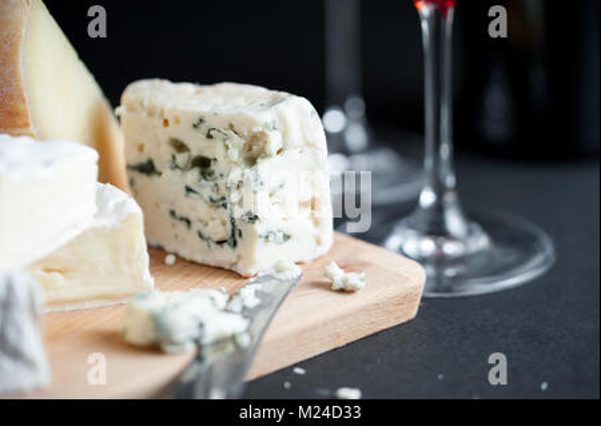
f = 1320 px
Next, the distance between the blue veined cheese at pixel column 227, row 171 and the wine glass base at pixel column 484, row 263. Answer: 138 millimetres
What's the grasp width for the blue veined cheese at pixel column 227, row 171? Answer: 107 millimetres
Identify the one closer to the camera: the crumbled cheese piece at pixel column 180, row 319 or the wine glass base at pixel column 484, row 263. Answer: The crumbled cheese piece
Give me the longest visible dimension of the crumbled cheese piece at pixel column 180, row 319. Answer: 44 millimetres
